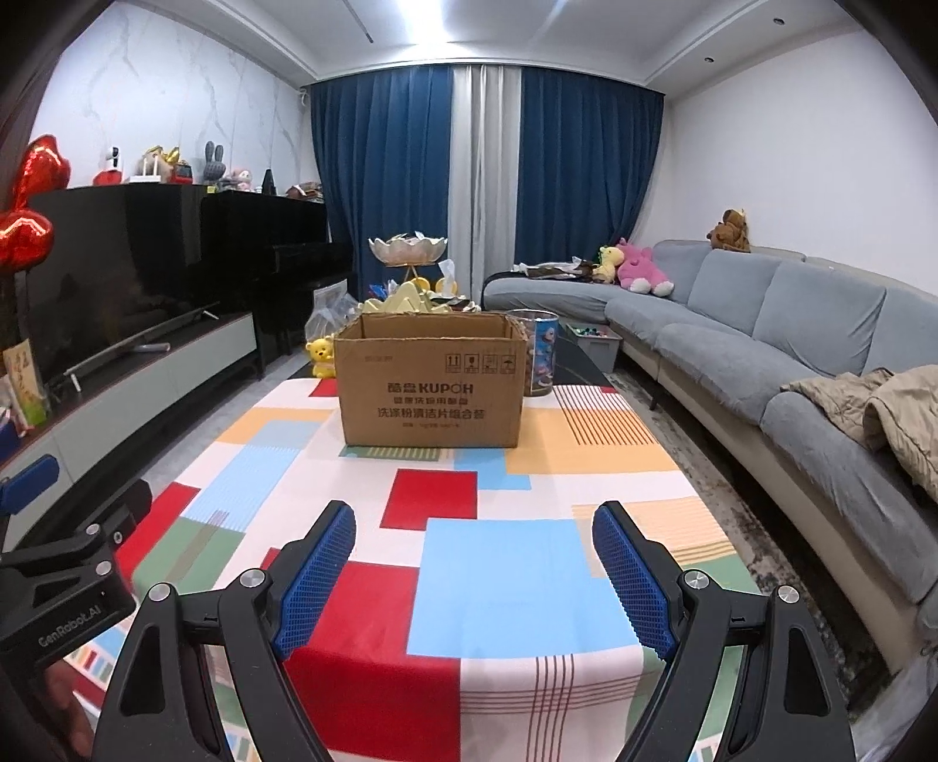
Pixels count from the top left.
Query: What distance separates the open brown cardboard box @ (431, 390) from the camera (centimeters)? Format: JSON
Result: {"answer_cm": 43.7}
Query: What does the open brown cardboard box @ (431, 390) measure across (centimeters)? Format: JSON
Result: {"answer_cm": 22.8}
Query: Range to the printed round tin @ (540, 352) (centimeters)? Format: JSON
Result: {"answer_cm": 61.1}
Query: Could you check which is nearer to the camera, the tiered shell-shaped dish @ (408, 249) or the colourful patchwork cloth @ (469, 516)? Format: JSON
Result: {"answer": "colourful patchwork cloth"}
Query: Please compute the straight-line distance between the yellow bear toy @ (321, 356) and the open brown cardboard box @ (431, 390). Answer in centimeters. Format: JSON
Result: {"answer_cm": 36.7}
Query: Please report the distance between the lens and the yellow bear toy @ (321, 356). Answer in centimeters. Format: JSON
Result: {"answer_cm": 68.5}
